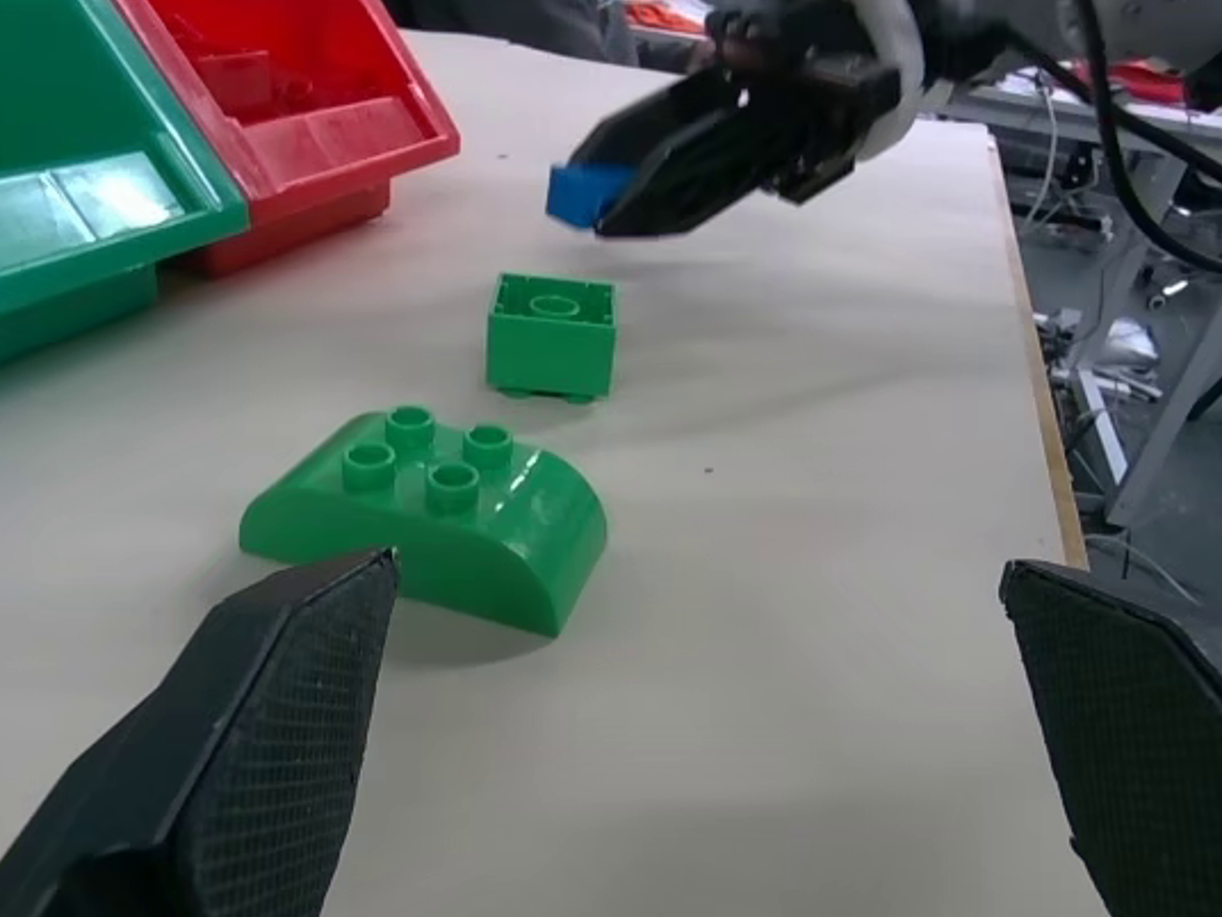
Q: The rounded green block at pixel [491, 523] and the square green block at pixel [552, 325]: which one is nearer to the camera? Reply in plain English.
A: The rounded green block, it seems.
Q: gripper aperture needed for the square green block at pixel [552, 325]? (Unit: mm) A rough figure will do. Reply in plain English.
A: It measures about 31 millimeters.
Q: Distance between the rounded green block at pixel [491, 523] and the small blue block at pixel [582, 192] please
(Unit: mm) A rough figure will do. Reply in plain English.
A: Looks like 179 millimeters.
